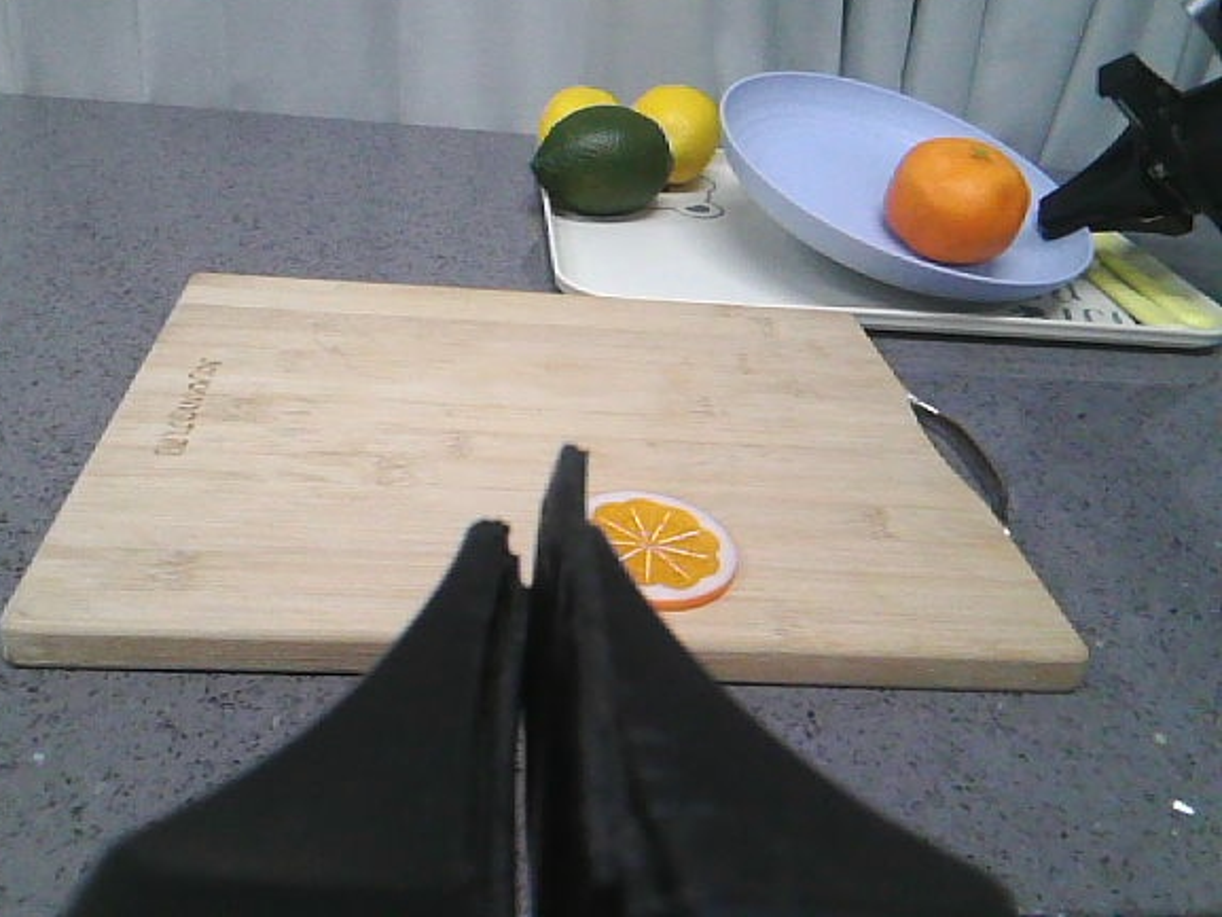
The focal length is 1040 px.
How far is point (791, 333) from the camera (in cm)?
50.6
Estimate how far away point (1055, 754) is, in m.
0.310
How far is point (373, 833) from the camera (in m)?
0.061
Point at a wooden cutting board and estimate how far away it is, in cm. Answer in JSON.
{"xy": [306, 445], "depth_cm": 38.7}
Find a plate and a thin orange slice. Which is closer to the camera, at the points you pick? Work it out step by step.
Plate: pixel (814, 142), depth ≈ 65.9 cm
Thin orange slice: pixel (678, 555), depth ≈ 34.4 cm
Compare the depths: 34.4 < 65.9
Answer: thin orange slice
